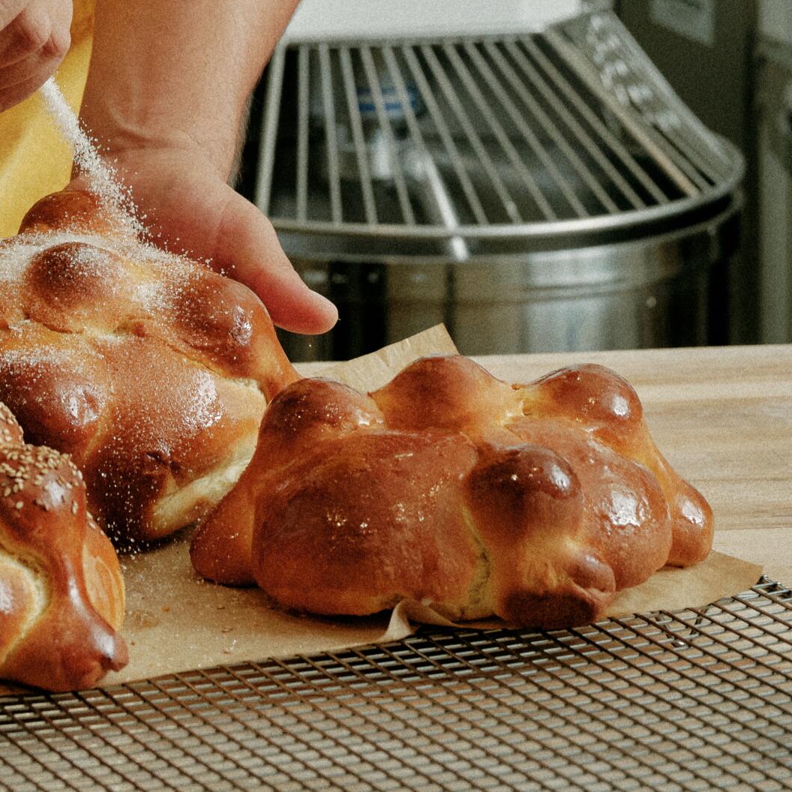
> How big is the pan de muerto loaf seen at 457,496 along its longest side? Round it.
21 centimeters
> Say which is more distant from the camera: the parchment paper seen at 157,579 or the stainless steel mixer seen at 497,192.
the stainless steel mixer
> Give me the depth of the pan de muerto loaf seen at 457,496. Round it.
109 centimeters
